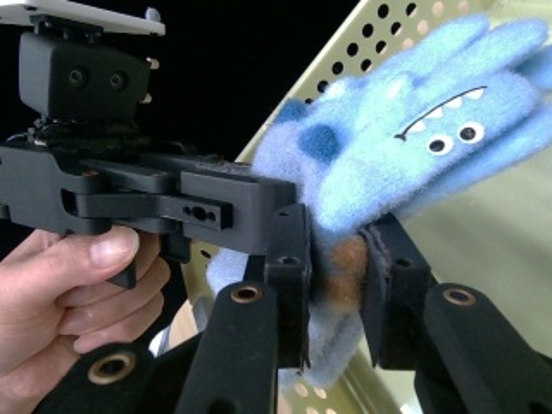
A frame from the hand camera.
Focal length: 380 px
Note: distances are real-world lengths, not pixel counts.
As the crow flies, point (425, 147) to point (294, 128) is 2 inches.
Comparing point (425, 147) with point (92, 130), the nearer to the camera is point (425, 147).
Of point (138, 207) and point (18, 344), the one nearer the lens is point (138, 207).
Point (294, 128) has a depth from the camera of 5 inches.
Point (321, 249) lies at roughly 4 inches from the camera.
Point (276, 173) lies at roughly 5 inches from the camera.
